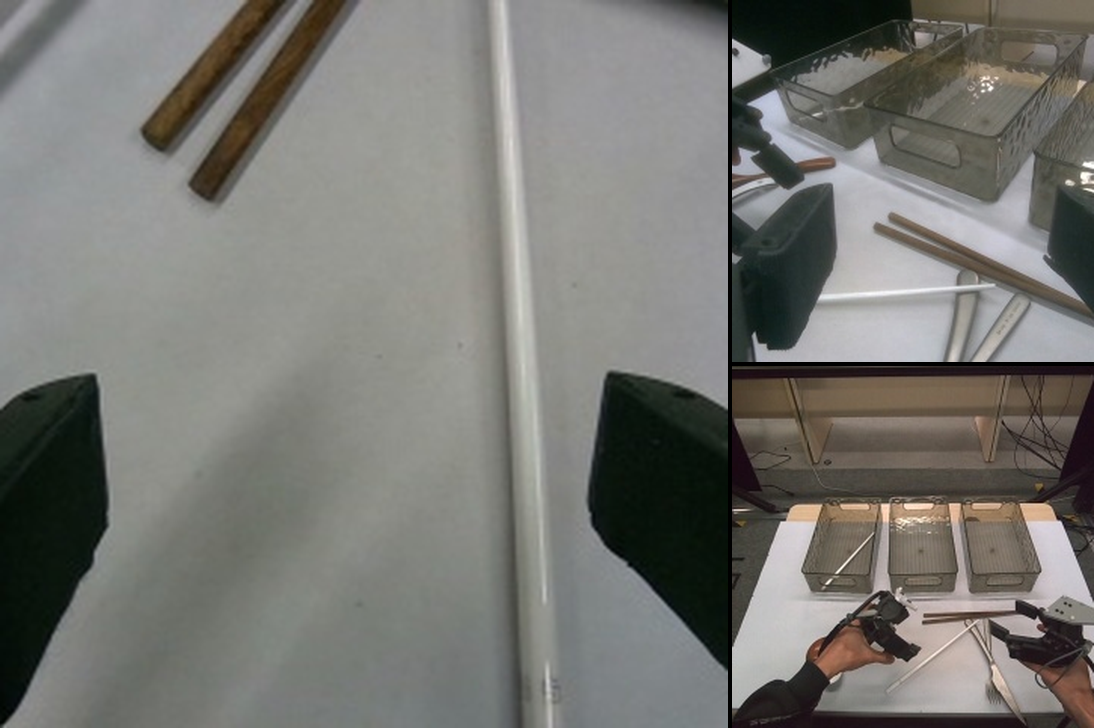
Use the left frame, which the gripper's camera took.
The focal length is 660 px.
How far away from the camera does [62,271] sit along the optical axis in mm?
151

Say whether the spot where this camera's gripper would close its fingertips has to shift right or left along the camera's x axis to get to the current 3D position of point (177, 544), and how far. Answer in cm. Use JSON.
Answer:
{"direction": "left", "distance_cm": 4.0}

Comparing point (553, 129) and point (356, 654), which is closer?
point (356, 654)

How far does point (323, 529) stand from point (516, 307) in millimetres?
72

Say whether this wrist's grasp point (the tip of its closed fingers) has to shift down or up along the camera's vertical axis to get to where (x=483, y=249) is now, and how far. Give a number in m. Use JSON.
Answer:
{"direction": "up", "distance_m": 0.036}

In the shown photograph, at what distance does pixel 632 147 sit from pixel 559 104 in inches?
0.88

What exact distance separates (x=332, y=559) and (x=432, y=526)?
25 mm

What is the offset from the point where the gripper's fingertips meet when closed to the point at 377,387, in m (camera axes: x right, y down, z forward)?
(0.005, -0.002, 0.046)

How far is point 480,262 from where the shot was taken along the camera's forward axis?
6.66 inches

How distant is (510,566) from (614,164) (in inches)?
4.20

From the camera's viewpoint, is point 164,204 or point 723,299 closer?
point 164,204

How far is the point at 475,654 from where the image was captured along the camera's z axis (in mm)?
153

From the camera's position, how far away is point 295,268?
161 mm

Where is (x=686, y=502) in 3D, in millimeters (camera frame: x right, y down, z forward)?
(39, 17, 84)

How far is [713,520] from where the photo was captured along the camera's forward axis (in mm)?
80

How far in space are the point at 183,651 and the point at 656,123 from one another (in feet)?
0.588

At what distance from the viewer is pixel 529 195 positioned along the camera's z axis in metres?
0.175

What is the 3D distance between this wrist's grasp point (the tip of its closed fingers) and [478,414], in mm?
57

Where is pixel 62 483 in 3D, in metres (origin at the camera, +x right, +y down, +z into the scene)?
(-0.038, 0.015, 0.079)

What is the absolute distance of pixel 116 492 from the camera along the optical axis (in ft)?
0.478

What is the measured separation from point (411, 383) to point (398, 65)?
8.5 centimetres

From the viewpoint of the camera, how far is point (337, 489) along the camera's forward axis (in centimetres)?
15.4

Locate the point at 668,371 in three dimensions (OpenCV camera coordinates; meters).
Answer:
(0.076, 0.002, 0.173)

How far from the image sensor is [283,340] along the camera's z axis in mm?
158
